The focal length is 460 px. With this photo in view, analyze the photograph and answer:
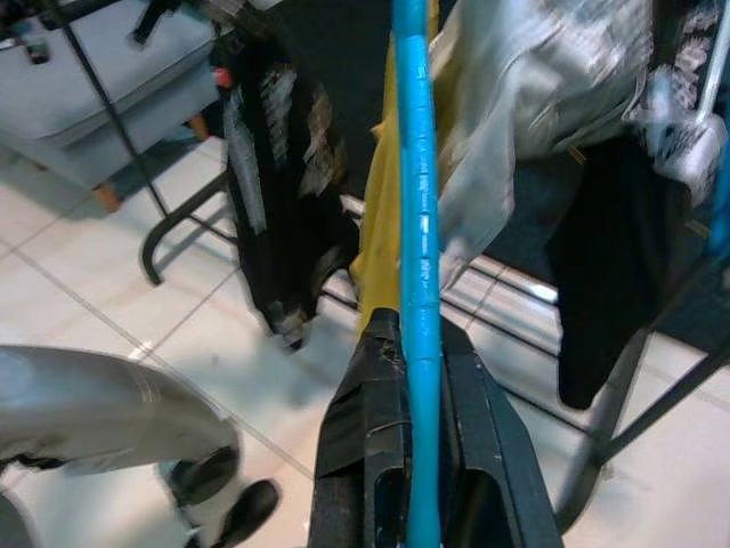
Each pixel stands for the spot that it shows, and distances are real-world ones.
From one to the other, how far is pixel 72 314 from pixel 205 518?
75.1cm

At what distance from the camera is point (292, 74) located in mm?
456

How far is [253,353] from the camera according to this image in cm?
99.7

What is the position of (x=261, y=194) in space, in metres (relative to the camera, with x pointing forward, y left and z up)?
(0.500, 0.115, 0.080)

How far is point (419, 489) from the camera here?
69 mm

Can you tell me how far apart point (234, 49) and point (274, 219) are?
7.08 inches

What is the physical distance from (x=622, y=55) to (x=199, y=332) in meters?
0.981

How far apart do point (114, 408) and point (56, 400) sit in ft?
0.154

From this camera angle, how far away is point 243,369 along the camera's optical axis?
0.977 metres

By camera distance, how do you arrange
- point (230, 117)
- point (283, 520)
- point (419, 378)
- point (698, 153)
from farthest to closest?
point (283, 520), point (230, 117), point (698, 153), point (419, 378)

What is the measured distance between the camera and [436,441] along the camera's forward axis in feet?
0.232

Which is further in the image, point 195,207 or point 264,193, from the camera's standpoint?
point 195,207

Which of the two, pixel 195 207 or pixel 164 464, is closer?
pixel 164 464

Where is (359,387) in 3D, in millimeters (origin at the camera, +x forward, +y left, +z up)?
(74, 1, -19)

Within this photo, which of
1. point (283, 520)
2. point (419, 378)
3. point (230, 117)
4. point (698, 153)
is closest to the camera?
point (419, 378)

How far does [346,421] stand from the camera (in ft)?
0.230

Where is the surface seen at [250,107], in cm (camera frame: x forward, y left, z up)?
(45.1, 11.5, 15.8)

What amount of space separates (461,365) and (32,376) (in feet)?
1.215

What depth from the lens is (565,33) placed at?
0.252 meters

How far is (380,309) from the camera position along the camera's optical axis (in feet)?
0.320

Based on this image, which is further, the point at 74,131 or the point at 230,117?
the point at 74,131

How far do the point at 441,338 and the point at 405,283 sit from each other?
0.045 feet

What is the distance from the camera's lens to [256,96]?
44.9 cm
